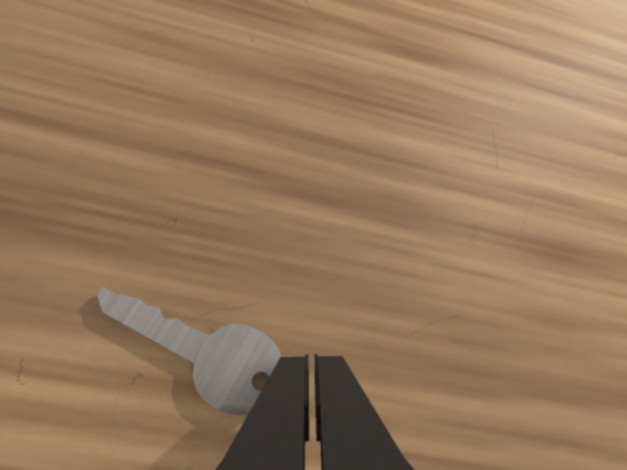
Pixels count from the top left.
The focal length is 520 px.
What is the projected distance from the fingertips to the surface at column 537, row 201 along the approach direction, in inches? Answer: 1.8 in
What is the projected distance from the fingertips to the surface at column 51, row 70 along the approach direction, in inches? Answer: 1.3 in
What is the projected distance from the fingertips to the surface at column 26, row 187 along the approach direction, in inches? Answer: 0.7 in
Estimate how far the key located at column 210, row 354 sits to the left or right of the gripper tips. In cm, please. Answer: left: 2.1 cm
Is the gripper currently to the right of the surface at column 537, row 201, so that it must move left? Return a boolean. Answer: false
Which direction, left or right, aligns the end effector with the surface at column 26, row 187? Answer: left
